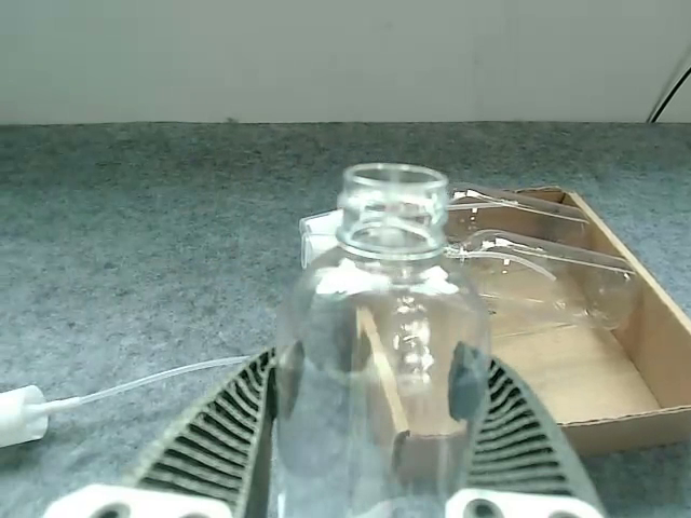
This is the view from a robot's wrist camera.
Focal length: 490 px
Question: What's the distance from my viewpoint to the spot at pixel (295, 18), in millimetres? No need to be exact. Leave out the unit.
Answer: 401

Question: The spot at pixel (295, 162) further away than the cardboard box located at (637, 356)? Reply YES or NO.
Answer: YES

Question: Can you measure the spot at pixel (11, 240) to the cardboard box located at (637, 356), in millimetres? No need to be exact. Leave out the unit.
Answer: 387

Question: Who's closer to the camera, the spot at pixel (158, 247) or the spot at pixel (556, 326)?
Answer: spot at pixel (556, 326)

